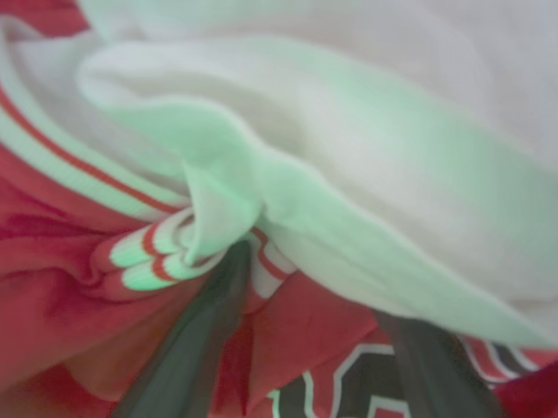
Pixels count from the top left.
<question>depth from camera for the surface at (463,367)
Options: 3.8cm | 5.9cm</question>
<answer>5.9cm</answer>
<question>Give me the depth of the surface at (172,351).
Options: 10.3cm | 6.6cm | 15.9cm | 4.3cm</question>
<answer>6.6cm</answer>
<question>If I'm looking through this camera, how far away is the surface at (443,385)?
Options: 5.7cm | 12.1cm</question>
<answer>5.7cm</answer>
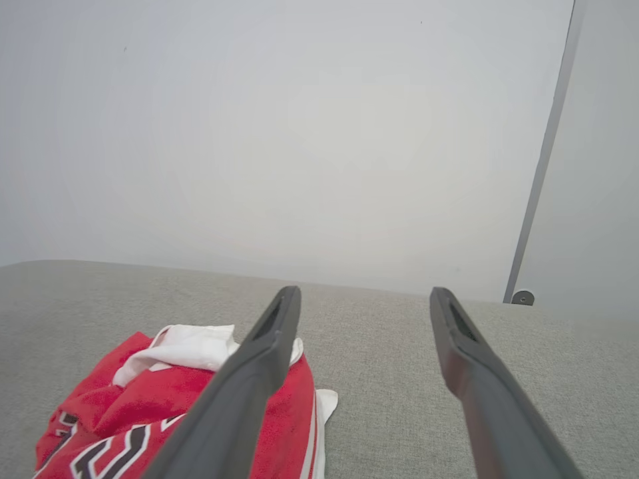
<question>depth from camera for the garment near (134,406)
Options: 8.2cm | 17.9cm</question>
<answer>17.9cm</answer>
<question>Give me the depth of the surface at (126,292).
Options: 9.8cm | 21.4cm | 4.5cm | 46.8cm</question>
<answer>46.8cm</answer>
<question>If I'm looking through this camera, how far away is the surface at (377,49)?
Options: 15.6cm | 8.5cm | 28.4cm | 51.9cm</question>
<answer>51.9cm</answer>
